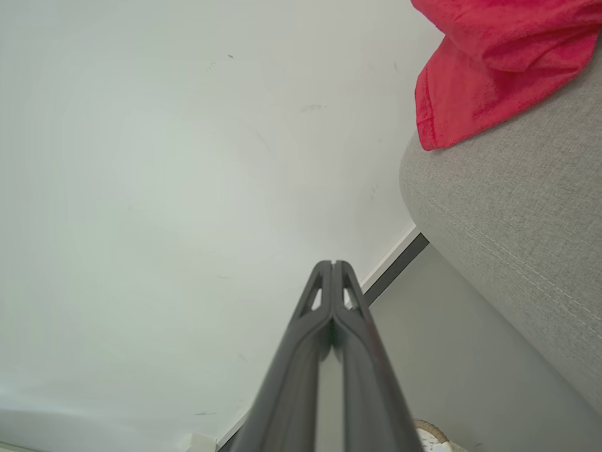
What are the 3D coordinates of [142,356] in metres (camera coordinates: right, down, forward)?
(-0.422, 0.347, 0.828)

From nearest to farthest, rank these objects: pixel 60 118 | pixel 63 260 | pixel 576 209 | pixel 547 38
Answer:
pixel 576 209
pixel 547 38
pixel 60 118
pixel 63 260

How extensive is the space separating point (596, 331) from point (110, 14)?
0.73m

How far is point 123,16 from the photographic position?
1.763 feet

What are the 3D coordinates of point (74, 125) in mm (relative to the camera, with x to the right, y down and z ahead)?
(-405, -179, 597)

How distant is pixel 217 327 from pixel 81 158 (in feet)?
1.56

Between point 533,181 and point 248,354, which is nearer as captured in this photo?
point 533,181

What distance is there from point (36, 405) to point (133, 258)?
59.0 cm

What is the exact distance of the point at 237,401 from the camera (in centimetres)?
93.7

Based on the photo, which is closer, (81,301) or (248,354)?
(81,301)

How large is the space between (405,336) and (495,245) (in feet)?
1.70

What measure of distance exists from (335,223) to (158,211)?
38.1cm

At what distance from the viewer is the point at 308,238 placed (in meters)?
0.73

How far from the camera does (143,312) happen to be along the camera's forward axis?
30.38 inches

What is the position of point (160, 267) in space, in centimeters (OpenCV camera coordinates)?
(-31.9, 9.6, 72.6)

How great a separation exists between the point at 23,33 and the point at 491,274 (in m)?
0.76

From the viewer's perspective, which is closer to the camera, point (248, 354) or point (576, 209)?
point (576, 209)

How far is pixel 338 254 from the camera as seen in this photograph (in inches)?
29.57

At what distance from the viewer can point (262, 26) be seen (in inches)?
21.91

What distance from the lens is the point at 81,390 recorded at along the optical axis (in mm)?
855

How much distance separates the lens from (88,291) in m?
0.73

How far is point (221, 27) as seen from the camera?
1.816 feet

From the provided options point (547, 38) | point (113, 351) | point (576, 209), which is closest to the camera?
point (576, 209)
